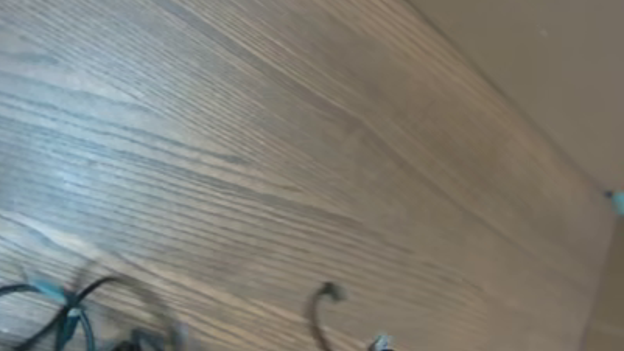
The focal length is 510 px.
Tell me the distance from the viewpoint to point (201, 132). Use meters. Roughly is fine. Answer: 0.45 meters
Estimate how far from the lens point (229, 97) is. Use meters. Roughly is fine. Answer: 0.46 meters
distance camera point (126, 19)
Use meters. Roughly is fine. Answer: 0.40 meters
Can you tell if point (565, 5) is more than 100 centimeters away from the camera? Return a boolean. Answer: false
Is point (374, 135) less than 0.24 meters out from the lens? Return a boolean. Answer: false
